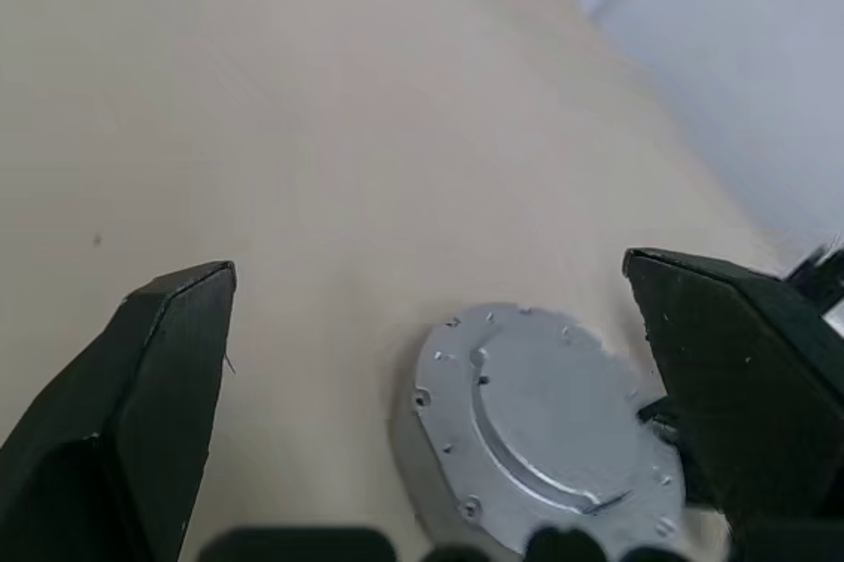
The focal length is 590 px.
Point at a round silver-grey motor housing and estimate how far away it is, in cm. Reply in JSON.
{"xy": [521, 439], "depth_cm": 17.0}
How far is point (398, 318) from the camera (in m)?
0.219
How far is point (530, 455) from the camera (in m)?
0.168
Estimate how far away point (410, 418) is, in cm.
17.9
